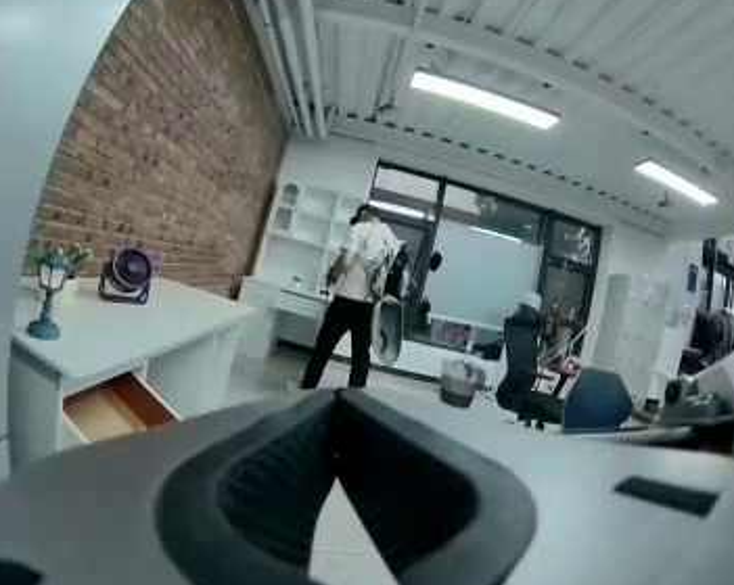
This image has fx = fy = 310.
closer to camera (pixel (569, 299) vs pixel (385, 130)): Pixel (385, 130)
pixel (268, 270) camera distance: 10.6 feet
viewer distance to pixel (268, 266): 10.6 feet
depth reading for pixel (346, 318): 7.7 feet
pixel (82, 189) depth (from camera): 2.7 feet
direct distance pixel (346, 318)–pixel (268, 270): 4.3 feet
